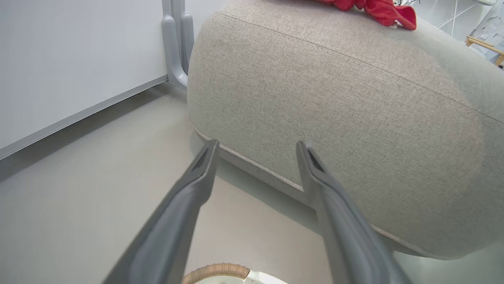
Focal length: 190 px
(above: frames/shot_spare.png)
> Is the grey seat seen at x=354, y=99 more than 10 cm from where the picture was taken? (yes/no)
Yes
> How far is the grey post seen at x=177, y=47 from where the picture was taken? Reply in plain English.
Depth: 54.9 cm.
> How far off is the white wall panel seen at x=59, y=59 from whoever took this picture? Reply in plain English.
Estimated at 33.1 cm.
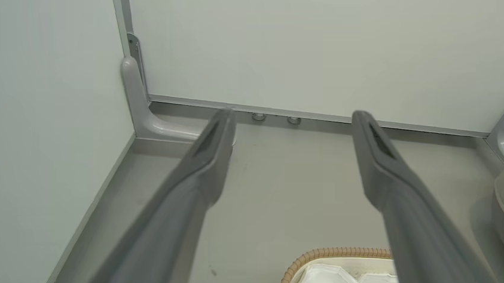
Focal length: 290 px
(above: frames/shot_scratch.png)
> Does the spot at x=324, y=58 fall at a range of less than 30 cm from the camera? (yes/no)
No
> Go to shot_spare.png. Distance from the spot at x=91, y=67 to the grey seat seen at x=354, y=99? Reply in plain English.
I get 50.0 cm.
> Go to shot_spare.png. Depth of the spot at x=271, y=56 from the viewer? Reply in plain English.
Depth: 24.7 cm.
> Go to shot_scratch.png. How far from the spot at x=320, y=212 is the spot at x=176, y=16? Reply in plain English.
Best guess: 51.8 cm.
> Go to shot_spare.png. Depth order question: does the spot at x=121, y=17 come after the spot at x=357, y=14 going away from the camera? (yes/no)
Yes
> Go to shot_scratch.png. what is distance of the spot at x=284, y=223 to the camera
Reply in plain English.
61.4 cm.
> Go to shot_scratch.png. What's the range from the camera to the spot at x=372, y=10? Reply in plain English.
Its depth is about 54.8 cm.
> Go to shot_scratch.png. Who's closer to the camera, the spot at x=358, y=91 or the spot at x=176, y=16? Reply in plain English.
Should be the spot at x=176, y=16.
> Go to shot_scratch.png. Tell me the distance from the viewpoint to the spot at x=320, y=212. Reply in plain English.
I'd say 63.5 cm.
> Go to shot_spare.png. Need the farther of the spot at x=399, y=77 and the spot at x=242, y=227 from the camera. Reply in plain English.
The spot at x=242, y=227 sits farther back.
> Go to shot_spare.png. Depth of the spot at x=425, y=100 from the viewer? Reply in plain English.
20.6 cm, roughly.
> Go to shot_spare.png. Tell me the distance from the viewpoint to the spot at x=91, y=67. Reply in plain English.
38.6 cm.
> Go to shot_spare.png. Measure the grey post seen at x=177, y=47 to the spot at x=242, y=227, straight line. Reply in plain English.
About 51.3 cm, straight-line.
